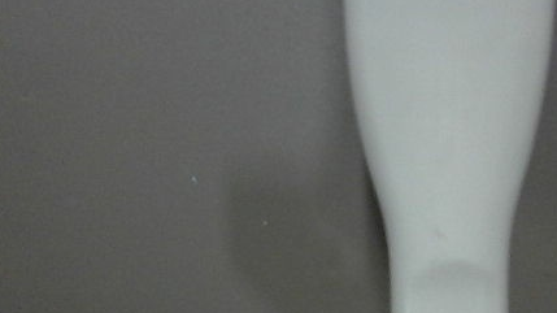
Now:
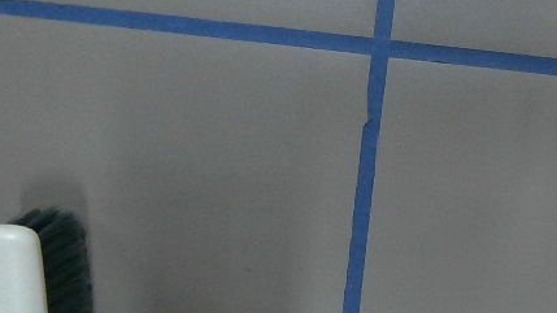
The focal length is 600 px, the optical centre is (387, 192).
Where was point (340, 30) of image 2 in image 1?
out of view
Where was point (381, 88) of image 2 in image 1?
out of view
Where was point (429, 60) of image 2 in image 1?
out of view
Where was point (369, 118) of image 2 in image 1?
out of view
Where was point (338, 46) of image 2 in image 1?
out of view
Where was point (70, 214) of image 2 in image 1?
out of view
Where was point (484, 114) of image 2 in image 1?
out of view
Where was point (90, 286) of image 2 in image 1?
out of view
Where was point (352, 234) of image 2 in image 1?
out of view
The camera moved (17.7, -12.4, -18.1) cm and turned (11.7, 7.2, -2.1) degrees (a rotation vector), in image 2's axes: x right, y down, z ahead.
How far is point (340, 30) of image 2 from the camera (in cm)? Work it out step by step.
In image 1: out of view, so can't triangulate
Depth by eye ≈ 35.1 cm
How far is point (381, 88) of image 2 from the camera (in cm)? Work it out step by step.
In image 1: out of view, so can't triangulate
Depth by eye ≈ 35.2 cm
